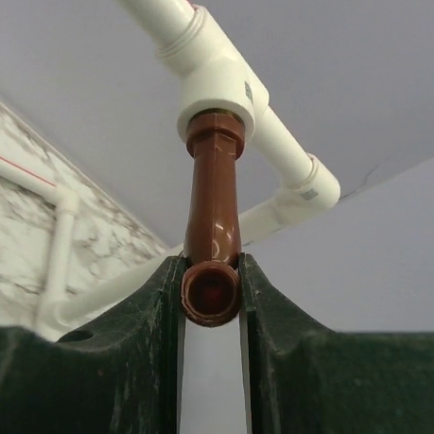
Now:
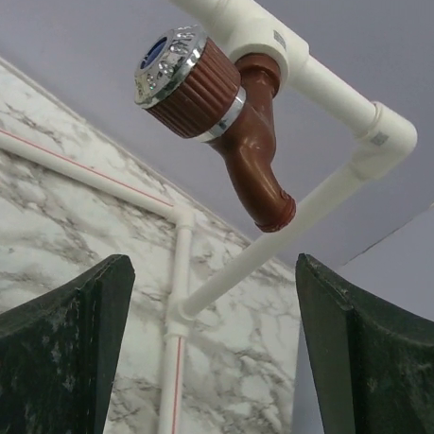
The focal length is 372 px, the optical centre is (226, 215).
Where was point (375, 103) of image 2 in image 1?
[312, 158]
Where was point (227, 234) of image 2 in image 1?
[115, 215]
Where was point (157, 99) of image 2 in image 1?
moved
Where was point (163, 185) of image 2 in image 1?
[46, 153]
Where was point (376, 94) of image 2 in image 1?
[289, 106]
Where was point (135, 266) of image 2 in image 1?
[8, 252]
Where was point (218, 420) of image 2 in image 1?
hidden
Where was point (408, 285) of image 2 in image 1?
[284, 285]
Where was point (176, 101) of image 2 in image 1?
moved
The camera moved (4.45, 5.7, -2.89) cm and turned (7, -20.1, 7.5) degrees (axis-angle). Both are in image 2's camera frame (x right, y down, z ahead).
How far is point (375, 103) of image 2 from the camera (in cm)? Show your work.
Same point in image 1: (312, 158)
Lens distortion: small
Corrected for the turn = (312, 158) rotated by (-7, 20.1, -7.5) degrees = (459, 177)
Disparity in x = 459 - 375 = 84 px
Pixels from centre = 459 - 226 = 233 px
Depth = (focal length × move right - pixels from centre × move ahead) / disparity = (372 × 4.45 - 233 × (-2.89)) / 84 = (1655.4 - (-673.37)) / 84 = 2328.77 / 84 = 27.7 cm
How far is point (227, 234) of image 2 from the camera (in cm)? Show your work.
Same point in image 1: (115, 215)
Lens distortion: small
Corrected for the turn = (115, 215) rotated by (-7, 20.1, -7.5) degrees = (252, 266)
Disparity in y = 266 - 234 = 32 px
Pixels from centre = 266 - 215 = 51 px
Depth = (focal length × move down - pixels from centre × move ahead) / disparity = (372 × 5.7 - 51 × (-2.89)) / 32 = (2120.4 - (-147.39)) / 32 = 2267.79 / 32 = 70.9 cm
